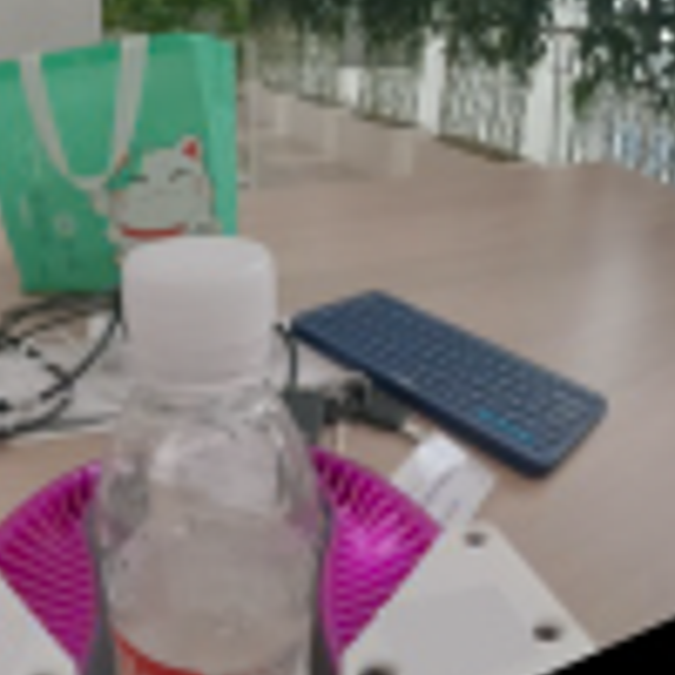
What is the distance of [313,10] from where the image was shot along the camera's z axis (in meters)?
3.618

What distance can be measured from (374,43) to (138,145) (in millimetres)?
3285

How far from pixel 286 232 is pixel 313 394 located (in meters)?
0.393

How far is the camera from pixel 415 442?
0.412 metres

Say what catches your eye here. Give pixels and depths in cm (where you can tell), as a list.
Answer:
- clear plastic water bottle (212,489)
- white cap (205,293)
- bench (671,320): 58.6 cm
- dark blue flat case (489,381): 45.8 cm

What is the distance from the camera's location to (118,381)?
440 mm

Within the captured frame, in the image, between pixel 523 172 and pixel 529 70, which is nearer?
pixel 523 172

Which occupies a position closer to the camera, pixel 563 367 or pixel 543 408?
pixel 543 408

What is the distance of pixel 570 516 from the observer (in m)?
0.346

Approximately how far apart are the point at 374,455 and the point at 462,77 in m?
2.987

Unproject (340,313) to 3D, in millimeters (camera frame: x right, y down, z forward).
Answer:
(4, -21, 548)

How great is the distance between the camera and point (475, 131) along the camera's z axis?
301.6cm

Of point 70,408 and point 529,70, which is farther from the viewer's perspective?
point 529,70

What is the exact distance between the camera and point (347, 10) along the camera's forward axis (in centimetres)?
348.8

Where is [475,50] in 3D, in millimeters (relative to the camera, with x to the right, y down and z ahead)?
(765, -1400, 2698)

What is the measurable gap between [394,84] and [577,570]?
3.514 m

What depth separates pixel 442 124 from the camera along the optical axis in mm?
3199

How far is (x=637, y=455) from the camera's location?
394 millimetres
